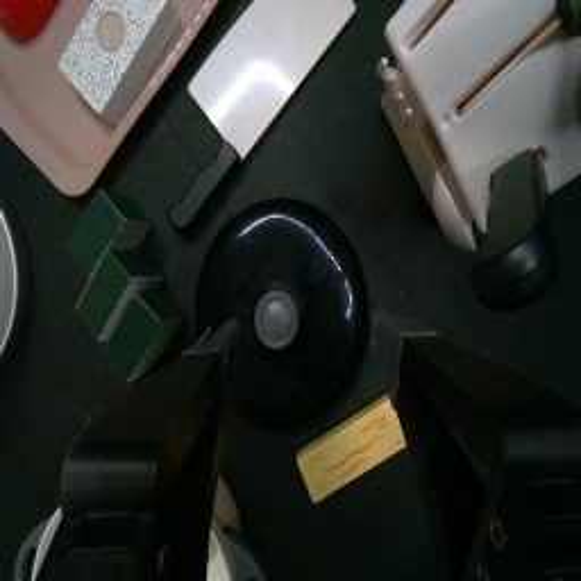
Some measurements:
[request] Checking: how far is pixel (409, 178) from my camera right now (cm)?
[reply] 21.4 centimeters
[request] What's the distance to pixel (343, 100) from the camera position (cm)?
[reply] 21.8 centimeters
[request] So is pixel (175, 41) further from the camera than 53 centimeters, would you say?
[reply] no
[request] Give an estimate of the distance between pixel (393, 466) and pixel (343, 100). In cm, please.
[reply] 17.0 centimeters
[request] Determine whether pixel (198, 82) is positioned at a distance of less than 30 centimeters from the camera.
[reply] yes
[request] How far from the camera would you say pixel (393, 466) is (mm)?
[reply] 215 millimeters
